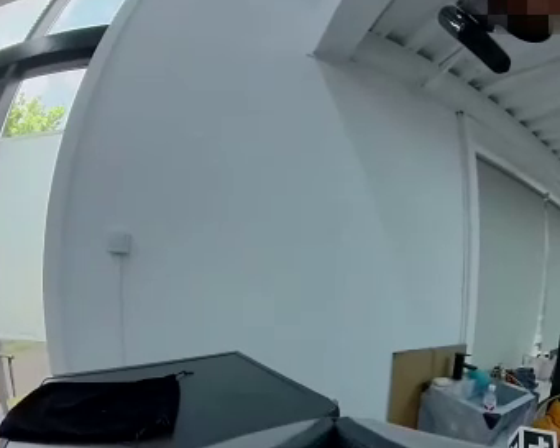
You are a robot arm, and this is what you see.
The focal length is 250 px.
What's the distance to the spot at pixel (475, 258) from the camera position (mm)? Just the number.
1374
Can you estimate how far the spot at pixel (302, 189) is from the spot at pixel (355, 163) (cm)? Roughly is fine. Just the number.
34
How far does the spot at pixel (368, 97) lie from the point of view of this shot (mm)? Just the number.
1438
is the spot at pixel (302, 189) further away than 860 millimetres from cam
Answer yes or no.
Yes
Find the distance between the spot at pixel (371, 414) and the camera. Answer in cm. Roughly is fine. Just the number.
105
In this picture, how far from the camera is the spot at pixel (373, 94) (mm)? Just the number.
1453
